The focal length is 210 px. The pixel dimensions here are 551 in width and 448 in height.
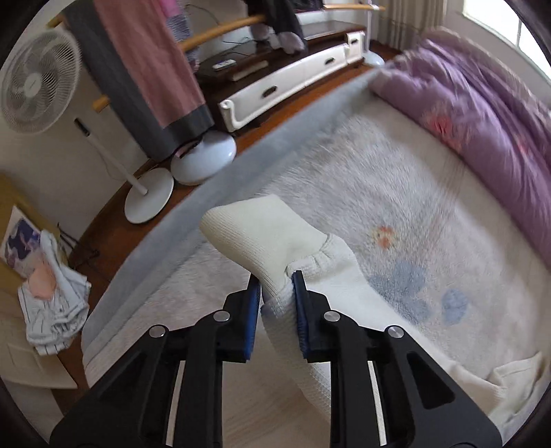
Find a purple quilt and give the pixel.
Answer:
(482, 103)

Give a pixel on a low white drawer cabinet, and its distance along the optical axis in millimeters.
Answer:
(285, 86), 1060 millimeters

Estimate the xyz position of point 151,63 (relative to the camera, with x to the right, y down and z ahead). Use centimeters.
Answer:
(-48.5, -61.8, 55.7)

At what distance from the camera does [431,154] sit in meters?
0.326

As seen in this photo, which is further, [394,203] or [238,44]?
[238,44]

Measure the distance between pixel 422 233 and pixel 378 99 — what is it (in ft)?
1.136

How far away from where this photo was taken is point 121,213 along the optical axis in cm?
114.7

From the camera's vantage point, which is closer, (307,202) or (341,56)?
(307,202)

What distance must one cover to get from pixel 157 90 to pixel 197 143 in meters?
0.350

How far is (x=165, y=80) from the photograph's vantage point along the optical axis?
2.077 feet

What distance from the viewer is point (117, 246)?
41.29 inches

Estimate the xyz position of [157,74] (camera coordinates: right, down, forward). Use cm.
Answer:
(-46.5, -58.2, 60.2)

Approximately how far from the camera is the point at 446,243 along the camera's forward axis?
0.252 meters

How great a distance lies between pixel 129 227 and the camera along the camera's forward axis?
1091mm

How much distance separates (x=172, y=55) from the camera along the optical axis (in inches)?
22.88

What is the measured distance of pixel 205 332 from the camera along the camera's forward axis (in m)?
0.067

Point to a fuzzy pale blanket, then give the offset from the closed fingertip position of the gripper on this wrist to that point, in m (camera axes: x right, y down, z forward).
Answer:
[395,192], offset (0.198, -0.079, 0.170)

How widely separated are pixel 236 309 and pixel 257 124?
4.005ft

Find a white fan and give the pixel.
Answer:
(37, 79)

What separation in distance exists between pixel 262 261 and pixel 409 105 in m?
0.472

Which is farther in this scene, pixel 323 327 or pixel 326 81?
pixel 326 81
